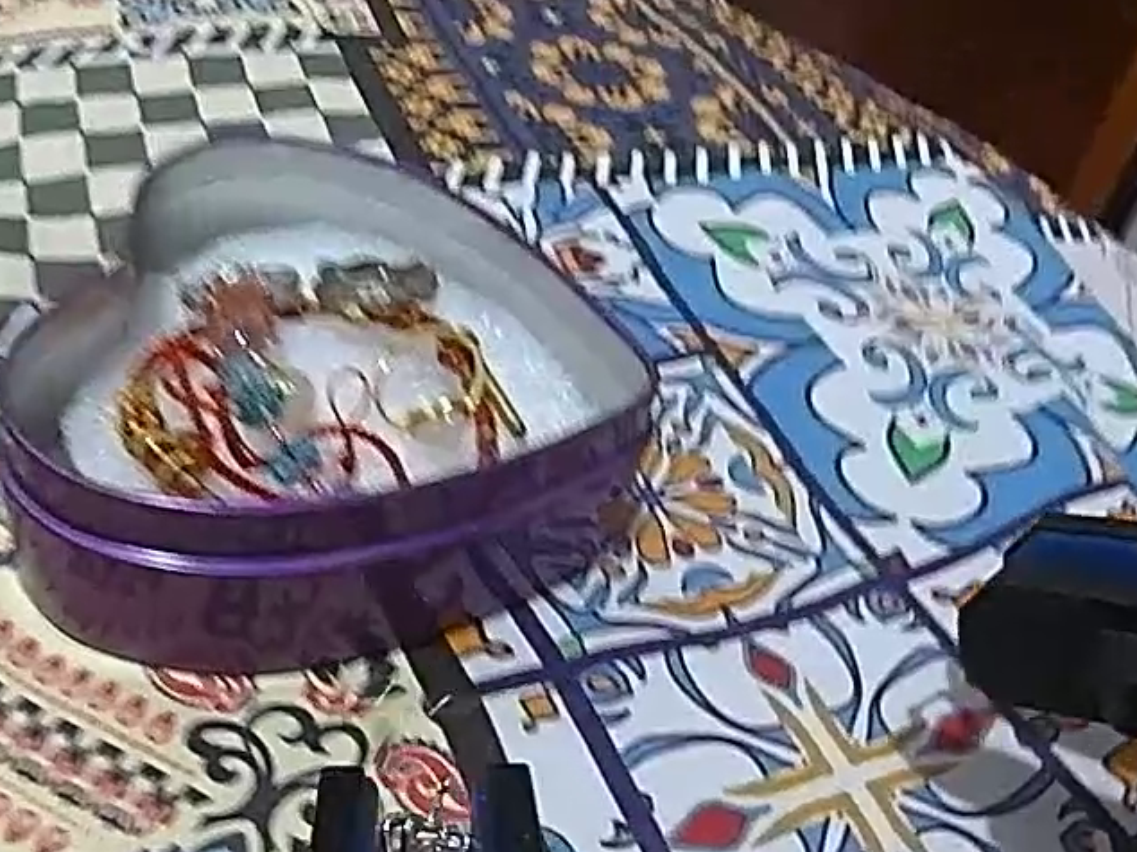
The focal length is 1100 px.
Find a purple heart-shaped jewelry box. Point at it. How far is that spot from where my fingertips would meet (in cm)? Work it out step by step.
Where the fingertips would meet: at (430, 812), depth ≈ 13.1 cm
Purple heart-shaped jewelry box: at (164, 578), depth ≈ 14.4 cm
Forward = object depth - fingertip depth = 14.4 - 13.1 = 1.3 cm
Right of the fingertips ≈ -3.5 cm
Down from the fingertips ≈ -2.8 cm
Total distance = √(forward² + right² + down²) = √(1.3² + (-3.5)² + (-2.8)²) = 4.7 cm
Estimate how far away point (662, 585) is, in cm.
18.3
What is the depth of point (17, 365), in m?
0.151
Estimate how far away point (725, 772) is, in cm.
15.4
